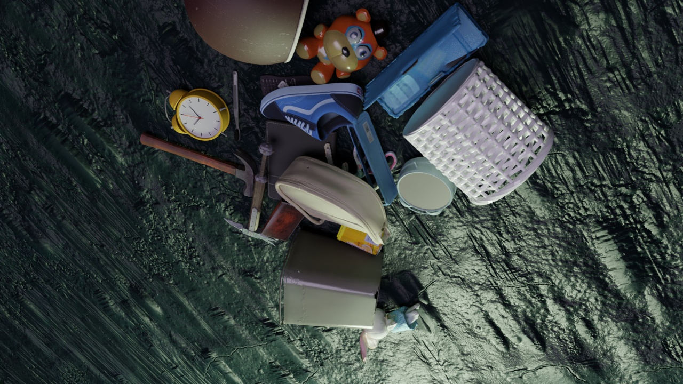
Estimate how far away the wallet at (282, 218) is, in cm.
117.1
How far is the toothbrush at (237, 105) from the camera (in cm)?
108.8
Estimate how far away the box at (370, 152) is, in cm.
102.8
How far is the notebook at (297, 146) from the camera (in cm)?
111.3
